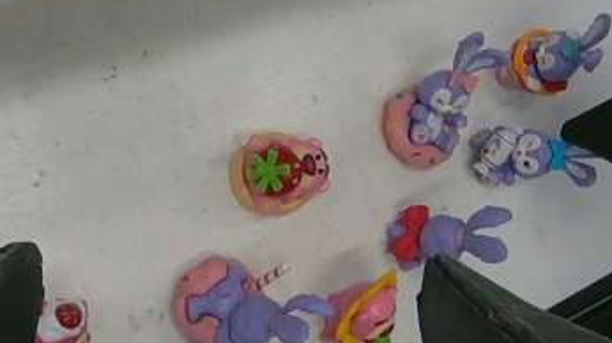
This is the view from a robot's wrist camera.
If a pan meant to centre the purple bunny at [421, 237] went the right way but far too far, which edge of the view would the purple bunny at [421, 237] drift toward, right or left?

left

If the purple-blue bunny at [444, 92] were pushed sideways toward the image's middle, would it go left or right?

left

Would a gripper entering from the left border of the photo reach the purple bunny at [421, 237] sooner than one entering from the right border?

no

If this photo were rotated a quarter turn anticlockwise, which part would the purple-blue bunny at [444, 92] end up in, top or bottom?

top

